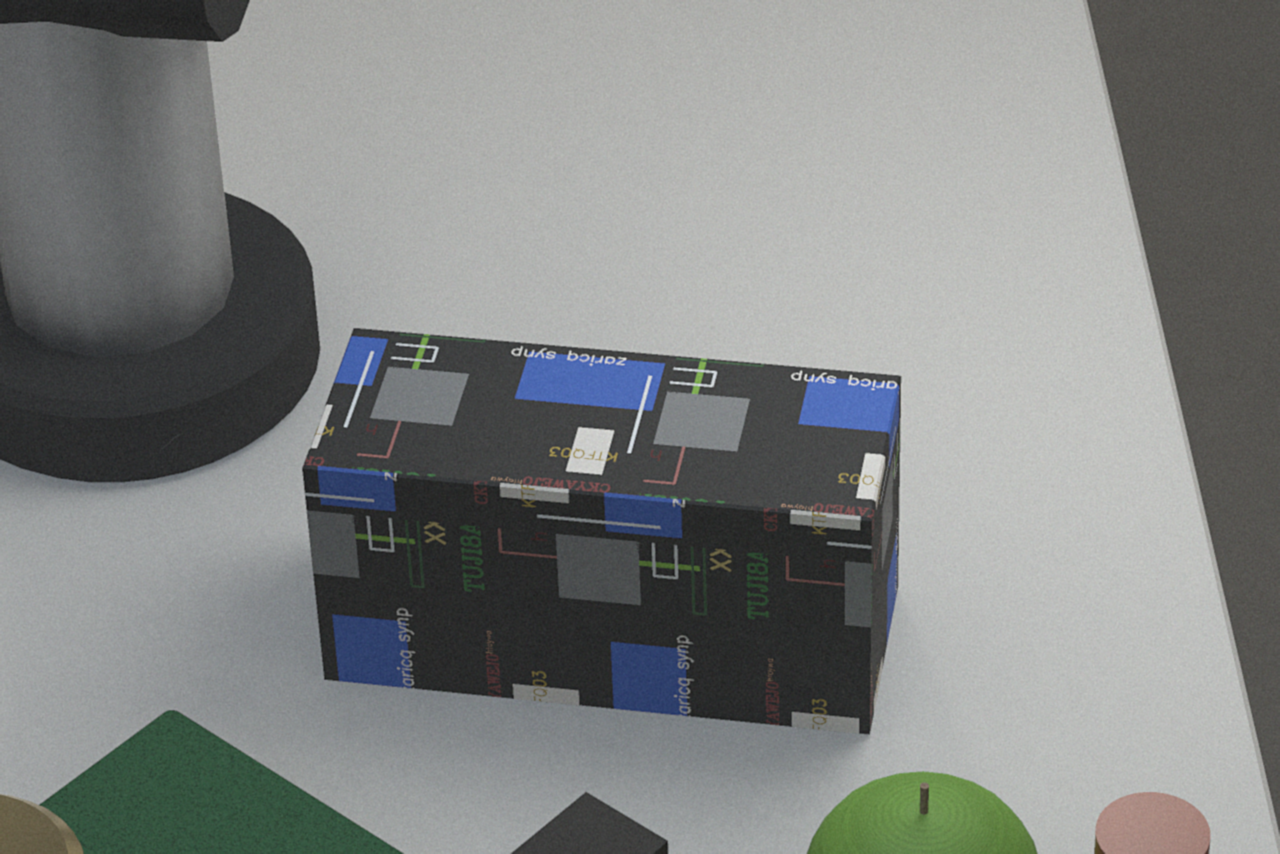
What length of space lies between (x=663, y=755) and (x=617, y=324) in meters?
0.21

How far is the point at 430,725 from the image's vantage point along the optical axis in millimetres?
1289

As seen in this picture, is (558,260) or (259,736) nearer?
(259,736)

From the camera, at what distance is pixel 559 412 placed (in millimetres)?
1265

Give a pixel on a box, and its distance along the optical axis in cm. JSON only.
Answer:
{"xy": [607, 528], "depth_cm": 124.4}

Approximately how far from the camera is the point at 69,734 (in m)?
1.29

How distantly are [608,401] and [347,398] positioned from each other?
0.08 meters

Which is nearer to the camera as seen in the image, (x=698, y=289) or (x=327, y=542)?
(x=327, y=542)

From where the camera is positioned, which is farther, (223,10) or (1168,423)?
(1168,423)

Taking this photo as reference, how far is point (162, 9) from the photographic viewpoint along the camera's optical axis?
1.28 metres

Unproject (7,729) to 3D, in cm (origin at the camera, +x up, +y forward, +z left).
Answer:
(-9.4, 129.3, 19.6)

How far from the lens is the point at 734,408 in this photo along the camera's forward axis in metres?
1.26

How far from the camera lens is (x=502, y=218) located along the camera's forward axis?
1.49 m

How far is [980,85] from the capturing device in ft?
5.07

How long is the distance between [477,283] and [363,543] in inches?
8.48

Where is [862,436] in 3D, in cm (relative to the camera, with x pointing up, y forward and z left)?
(-0.3, 125.3, -6.7)

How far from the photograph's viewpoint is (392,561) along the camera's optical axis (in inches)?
49.91

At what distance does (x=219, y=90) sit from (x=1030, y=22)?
306 mm
